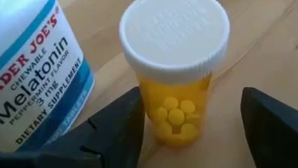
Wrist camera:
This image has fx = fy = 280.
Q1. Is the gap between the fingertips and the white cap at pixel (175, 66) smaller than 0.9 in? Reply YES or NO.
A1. NO

